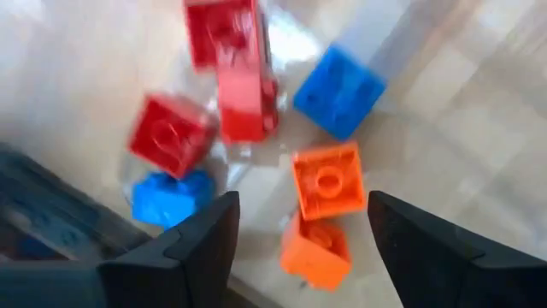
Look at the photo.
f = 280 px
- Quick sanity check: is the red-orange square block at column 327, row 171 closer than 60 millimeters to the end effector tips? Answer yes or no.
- Yes
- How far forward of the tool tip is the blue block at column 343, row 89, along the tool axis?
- Approximately 29 millimeters
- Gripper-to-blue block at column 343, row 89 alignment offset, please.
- 20 millimeters right, then 41 millimeters up
